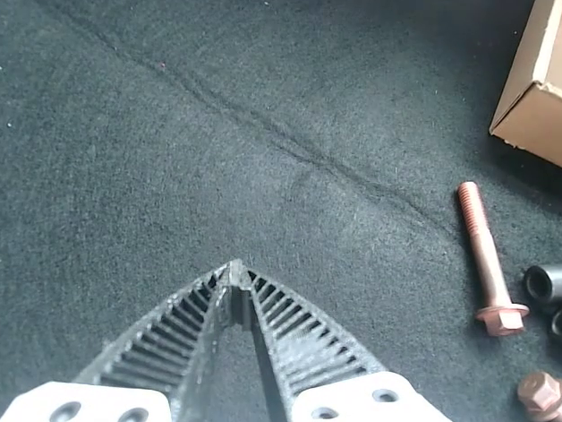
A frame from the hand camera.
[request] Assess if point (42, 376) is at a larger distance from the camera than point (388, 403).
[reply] yep
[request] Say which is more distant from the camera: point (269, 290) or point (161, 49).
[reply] point (161, 49)
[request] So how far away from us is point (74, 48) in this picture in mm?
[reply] around 206 millimetres
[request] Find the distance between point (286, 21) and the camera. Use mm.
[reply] around 233 millimetres
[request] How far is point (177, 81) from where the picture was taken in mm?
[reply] around 205 millimetres
